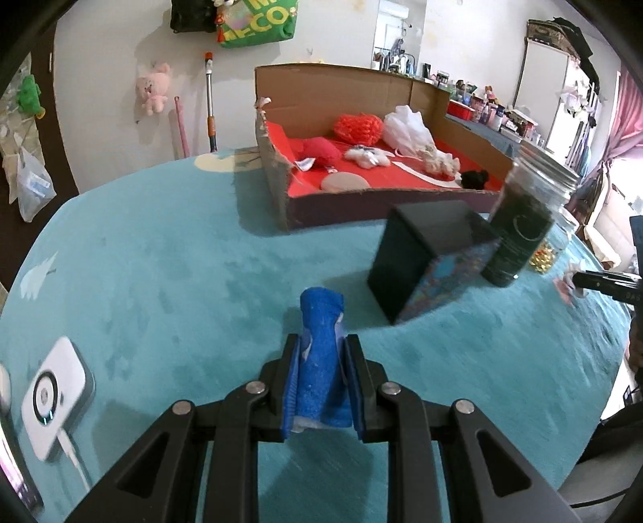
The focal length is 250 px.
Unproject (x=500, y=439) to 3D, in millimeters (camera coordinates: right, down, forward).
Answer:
(54, 48, 48)

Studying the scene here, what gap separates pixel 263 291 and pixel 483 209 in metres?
0.283

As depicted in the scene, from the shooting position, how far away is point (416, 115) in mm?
345

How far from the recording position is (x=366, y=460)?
0.099 meters

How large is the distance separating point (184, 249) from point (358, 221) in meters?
0.158

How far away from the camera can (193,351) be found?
13.0cm

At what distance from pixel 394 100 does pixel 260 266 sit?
0.410 metres

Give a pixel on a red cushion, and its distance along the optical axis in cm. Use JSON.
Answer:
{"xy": [320, 151], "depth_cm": 27.4}

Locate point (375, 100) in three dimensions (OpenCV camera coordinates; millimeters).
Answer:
(96, -321, 352)

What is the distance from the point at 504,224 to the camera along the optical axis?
0.157 meters

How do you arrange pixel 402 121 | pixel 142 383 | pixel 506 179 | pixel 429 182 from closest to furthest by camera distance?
pixel 142 383 → pixel 506 179 → pixel 429 182 → pixel 402 121

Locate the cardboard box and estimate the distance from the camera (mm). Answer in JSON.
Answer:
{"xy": [281, 189], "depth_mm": 178}

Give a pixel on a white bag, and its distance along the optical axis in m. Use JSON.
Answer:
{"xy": [408, 129], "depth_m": 0.342}

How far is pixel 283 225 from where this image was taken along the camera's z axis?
0.205 metres

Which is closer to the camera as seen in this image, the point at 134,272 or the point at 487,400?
the point at 487,400

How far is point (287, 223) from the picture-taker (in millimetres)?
199

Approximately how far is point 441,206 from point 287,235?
12.4cm

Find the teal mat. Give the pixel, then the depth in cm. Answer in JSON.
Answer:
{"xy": [141, 262], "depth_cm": 17.4}

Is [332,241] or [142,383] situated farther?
[332,241]

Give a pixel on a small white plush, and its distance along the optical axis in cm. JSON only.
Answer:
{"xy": [368, 157], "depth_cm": 29.0}

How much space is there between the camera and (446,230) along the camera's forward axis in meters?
0.118

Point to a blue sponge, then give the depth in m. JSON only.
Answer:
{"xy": [322, 362], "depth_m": 0.106}

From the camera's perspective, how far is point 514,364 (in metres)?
0.134
